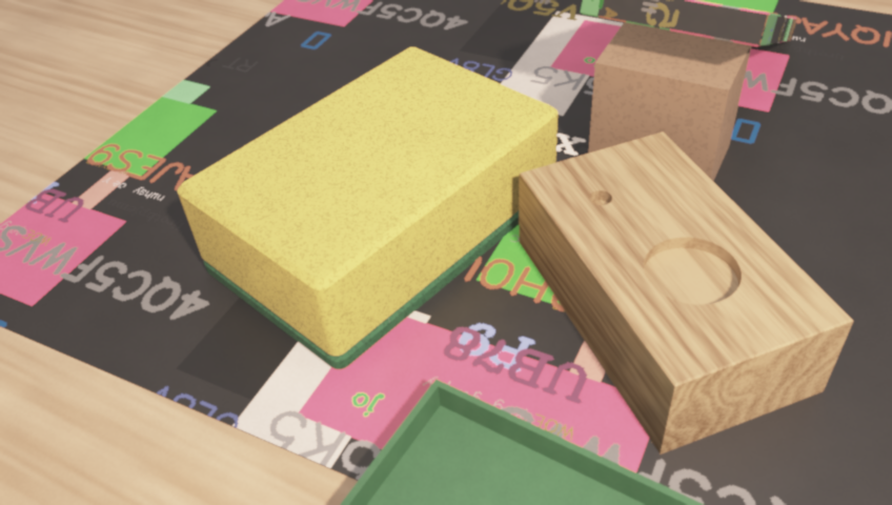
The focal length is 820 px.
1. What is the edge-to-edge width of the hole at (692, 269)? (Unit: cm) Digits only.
2.7
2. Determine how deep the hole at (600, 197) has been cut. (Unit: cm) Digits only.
0.4
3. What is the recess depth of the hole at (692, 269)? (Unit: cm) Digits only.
0.4
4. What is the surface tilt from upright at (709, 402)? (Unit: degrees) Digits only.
0
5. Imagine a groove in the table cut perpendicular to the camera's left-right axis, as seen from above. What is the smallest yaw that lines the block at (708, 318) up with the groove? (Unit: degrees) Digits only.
17
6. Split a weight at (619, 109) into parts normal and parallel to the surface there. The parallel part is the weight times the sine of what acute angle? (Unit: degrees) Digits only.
90
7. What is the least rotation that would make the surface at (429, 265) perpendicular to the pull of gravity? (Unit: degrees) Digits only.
90
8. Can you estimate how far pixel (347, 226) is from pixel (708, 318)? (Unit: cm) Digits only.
10.7
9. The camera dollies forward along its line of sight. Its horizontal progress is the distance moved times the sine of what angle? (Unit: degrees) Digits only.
46
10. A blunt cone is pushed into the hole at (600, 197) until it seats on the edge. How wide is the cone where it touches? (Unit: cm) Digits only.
0.7
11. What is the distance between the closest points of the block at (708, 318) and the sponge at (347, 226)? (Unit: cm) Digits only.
0.5
